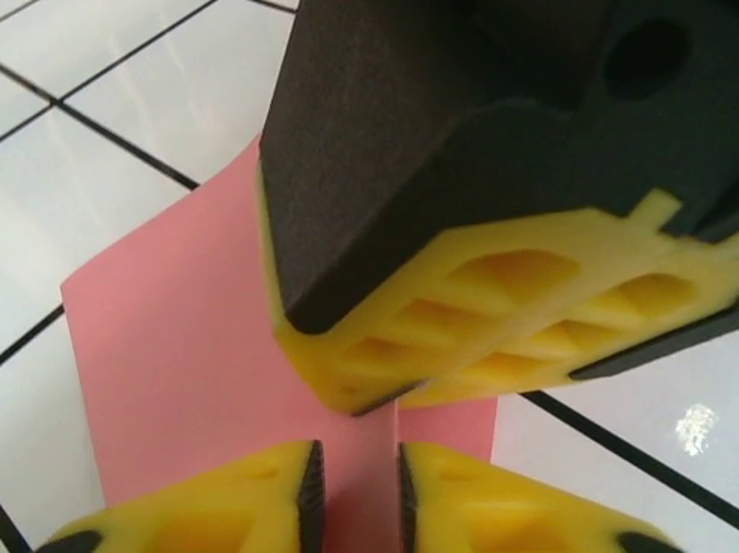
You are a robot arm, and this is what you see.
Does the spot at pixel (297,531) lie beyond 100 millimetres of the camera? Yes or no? No.
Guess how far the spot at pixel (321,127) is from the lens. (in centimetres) 6.4
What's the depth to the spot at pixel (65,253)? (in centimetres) 18.9
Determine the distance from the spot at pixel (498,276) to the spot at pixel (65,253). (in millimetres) 169
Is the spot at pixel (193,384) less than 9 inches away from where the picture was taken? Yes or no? Yes.
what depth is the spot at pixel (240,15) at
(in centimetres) 26.6
